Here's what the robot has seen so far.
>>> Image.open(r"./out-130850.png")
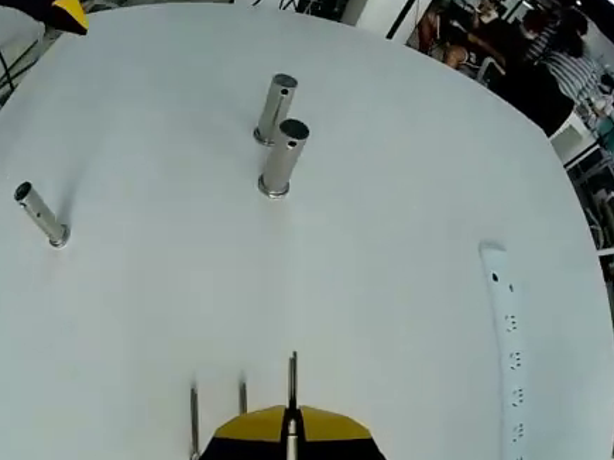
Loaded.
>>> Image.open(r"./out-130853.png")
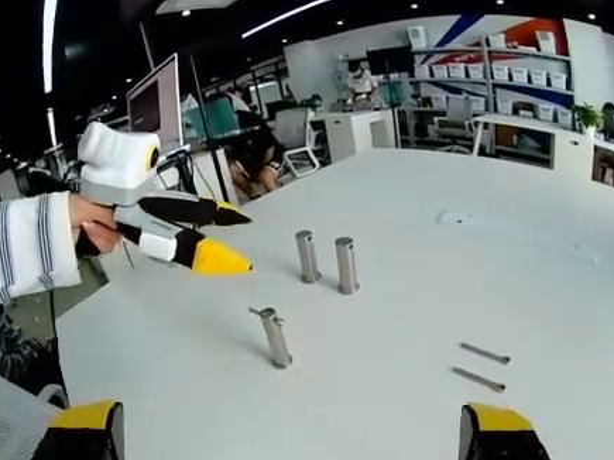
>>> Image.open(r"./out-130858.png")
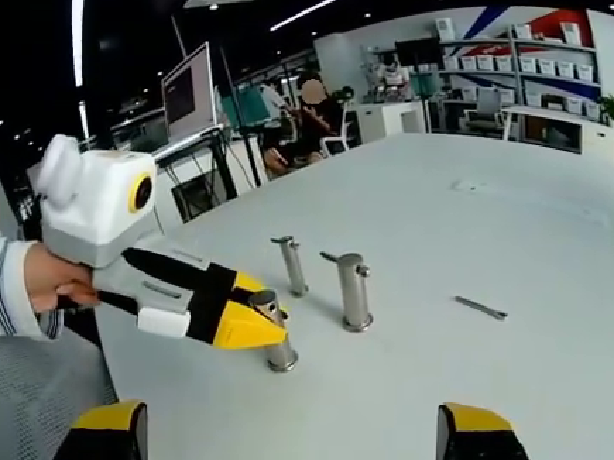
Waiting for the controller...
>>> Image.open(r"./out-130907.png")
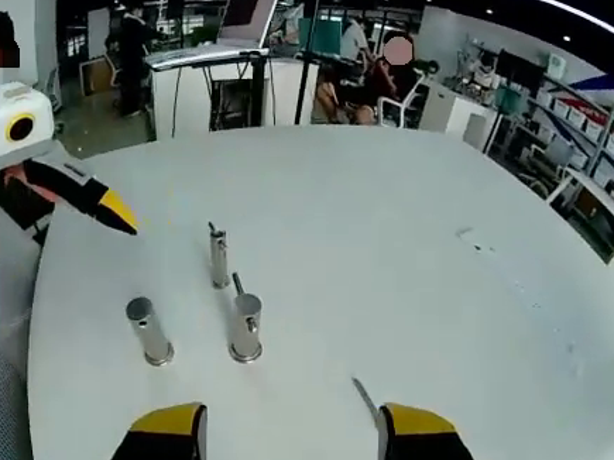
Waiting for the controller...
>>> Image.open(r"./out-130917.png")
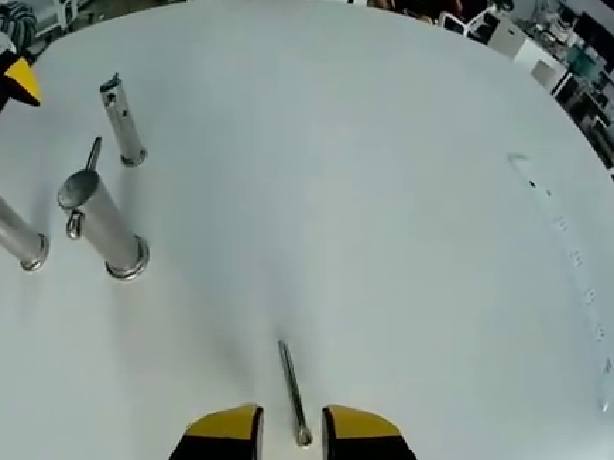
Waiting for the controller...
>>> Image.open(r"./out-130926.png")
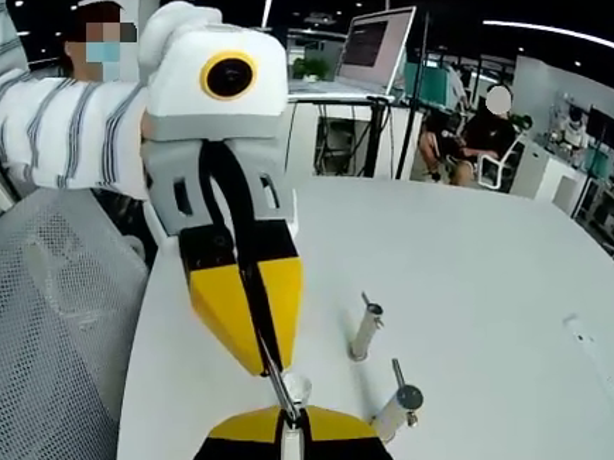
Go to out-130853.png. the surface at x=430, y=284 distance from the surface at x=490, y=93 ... 5.31 m
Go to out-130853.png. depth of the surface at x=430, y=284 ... 0.33 m
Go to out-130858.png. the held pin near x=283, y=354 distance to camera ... 0.21 m
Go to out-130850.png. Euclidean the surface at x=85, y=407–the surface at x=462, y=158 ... 0.48 m
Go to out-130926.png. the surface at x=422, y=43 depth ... 1.53 m
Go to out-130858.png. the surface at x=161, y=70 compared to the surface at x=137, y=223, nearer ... The surface at x=137, y=223
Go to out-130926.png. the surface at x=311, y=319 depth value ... 0.29 m
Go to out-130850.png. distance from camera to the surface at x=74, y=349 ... 0.14 m
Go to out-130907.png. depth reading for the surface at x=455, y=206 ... 0.51 m
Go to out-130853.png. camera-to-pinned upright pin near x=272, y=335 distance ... 0.24 m
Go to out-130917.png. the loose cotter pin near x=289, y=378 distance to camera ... 0.13 m
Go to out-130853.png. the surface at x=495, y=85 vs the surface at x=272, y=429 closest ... The surface at x=272, y=429
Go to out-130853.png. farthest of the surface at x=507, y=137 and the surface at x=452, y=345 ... The surface at x=507, y=137
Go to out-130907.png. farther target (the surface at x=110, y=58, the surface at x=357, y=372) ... The surface at x=110, y=58
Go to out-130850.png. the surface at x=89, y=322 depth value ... 0.15 m
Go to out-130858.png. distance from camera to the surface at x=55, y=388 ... 0.17 m
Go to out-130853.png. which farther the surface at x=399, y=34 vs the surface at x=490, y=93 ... The surface at x=399, y=34
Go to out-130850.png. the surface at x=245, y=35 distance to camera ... 0.35 m
